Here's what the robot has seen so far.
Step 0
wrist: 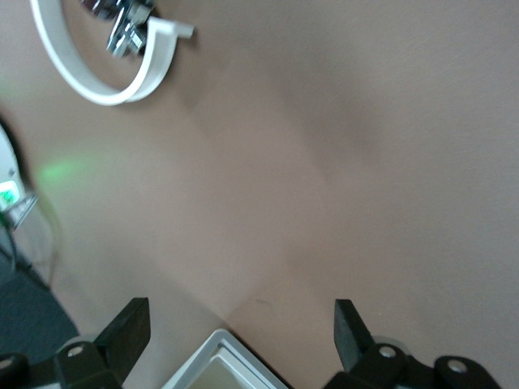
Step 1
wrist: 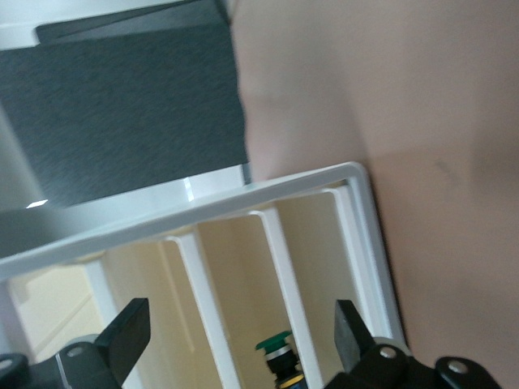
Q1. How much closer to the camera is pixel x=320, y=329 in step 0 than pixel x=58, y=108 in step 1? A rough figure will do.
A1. 195 centimeters

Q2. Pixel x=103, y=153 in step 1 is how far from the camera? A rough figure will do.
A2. 247 centimeters

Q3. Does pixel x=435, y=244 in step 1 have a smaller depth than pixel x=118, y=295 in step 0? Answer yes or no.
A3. yes

